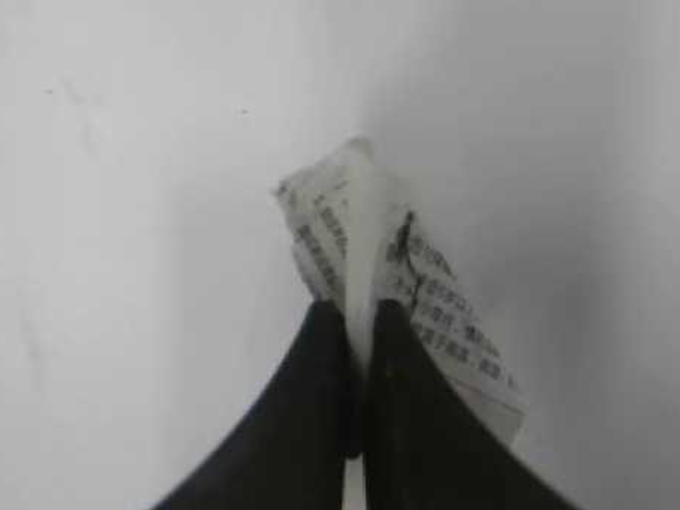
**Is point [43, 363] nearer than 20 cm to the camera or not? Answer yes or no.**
Yes.

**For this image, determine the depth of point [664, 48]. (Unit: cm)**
15.4 cm, roughly.

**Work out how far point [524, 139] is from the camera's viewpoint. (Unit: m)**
0.158 m, roughly.

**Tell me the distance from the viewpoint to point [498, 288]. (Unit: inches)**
Somewhere near 6.7 in.

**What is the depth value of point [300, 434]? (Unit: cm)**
It's about 8.2 cm away.

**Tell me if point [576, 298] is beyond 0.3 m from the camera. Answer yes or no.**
No.

